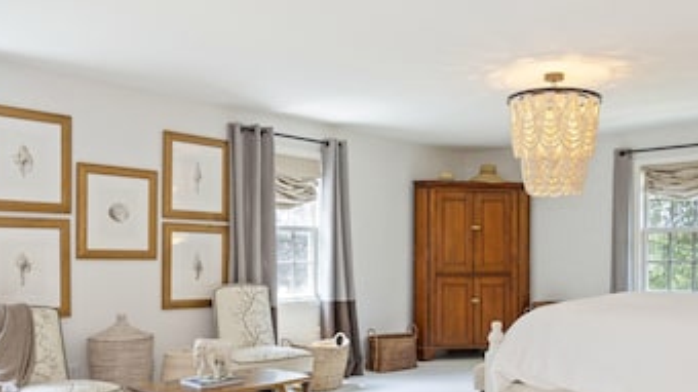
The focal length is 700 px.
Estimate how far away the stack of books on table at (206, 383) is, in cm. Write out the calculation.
Edges: (179, 382), (241, 382)
True span ~ 35.0 cm
Span in pixels = 241 - 179 = 62 px
Distance from the camera = focal length * true span / span in pixels = 700 * 35.0 / 62 = 395.2 cm
